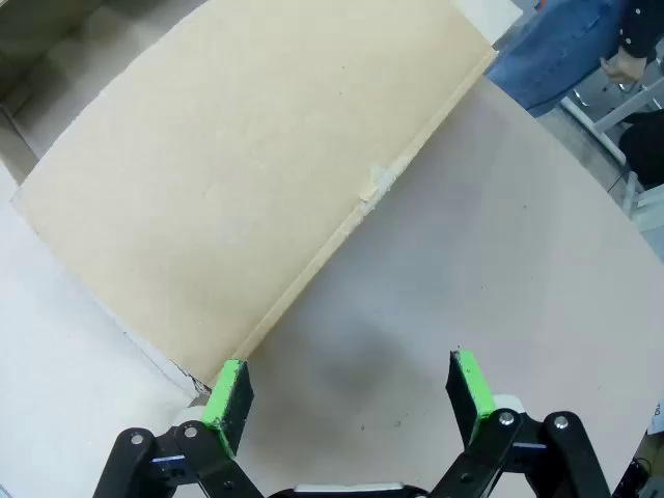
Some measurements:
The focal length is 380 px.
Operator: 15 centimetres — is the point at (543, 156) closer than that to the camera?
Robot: nope
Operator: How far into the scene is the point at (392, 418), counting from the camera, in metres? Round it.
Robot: It's about 0.25 metres away.
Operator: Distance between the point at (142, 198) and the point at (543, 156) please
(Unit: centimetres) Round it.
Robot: Best guess: 33 centimetres.
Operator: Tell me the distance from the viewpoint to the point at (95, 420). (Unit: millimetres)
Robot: Its depth is about 135 millimetres.
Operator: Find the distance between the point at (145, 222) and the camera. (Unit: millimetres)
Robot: It's about 132 millimetres away.
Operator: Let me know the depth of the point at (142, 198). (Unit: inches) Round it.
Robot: It's roughly 5 inches from the lens.
